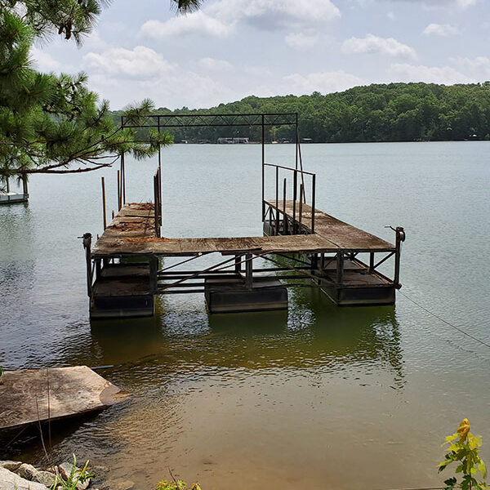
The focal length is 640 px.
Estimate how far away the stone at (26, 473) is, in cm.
662.5
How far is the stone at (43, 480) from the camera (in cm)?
661.7
